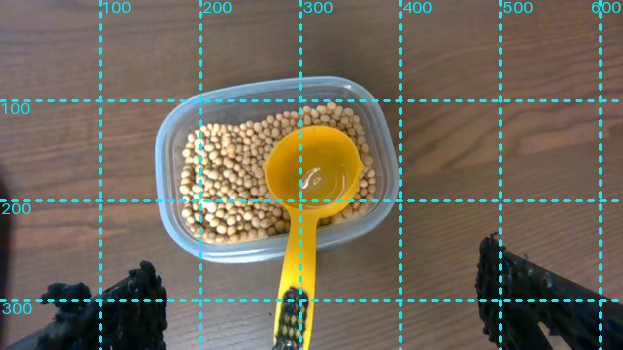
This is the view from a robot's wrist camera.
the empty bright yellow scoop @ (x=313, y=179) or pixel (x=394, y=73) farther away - Pixel (x=394, y=73).
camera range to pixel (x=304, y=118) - 24.9cm.
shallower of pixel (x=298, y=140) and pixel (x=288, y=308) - Pixel (x=288, y=308).
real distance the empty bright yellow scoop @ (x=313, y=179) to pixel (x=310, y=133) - 3.4cm.
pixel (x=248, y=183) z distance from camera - 23.6cm.
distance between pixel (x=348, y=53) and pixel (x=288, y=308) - 25.3cm.
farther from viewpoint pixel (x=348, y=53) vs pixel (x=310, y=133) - Pixel (x=348, y=53).
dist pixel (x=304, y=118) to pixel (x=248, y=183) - 6.7cm.
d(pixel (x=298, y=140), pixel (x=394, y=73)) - 15.6cm.
